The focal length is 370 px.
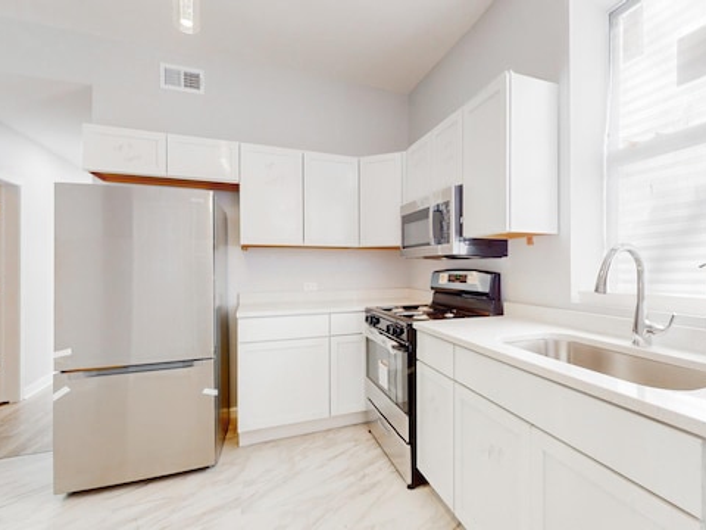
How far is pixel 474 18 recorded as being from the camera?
7.89 ft

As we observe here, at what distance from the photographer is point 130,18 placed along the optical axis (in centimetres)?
263

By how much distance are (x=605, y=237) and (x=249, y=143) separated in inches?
102

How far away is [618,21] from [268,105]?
2.52 meters

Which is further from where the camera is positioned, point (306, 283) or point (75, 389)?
point (306, 283)

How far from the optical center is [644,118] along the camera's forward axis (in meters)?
1.54

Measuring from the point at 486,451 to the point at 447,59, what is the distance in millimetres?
2777

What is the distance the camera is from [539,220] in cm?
174

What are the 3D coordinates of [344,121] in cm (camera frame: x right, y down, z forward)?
(-5, -130, 336)

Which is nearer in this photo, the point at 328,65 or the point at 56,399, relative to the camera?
the point at 56,399

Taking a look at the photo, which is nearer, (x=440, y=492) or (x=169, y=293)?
(x=440, y=492)

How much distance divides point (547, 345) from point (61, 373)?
8.20 ft

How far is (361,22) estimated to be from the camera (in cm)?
254

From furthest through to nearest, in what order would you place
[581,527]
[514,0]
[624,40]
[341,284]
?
[341,284] → [514,0] → [624,40] → [581,527]

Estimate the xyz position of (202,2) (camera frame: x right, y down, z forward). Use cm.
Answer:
(-93, -167, 246)

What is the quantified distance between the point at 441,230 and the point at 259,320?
135cm

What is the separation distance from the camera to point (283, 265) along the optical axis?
3213mm

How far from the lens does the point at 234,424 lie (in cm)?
305

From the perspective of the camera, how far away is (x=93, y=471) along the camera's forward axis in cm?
214

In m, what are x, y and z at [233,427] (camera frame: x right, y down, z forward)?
(-0.91, 1.27, 3.00)

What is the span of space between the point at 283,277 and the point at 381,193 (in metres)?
1.10

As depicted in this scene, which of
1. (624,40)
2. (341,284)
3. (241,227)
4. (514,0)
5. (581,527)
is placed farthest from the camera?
(341,284)

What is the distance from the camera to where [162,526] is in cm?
184
